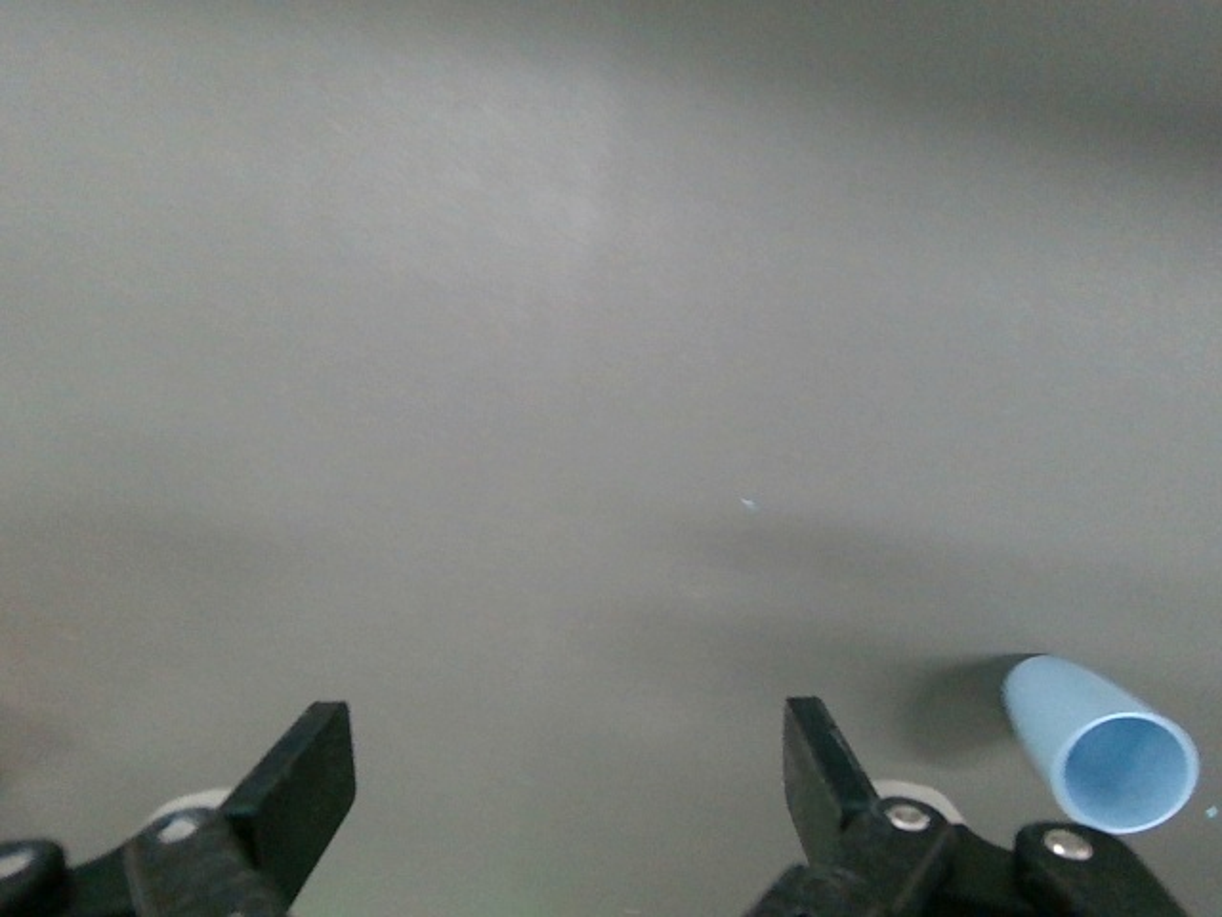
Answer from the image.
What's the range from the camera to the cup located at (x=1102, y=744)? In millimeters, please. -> Roughly 501 millimeters from the viewpoint.
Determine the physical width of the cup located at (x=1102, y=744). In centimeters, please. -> About 8.0 centimeters across.
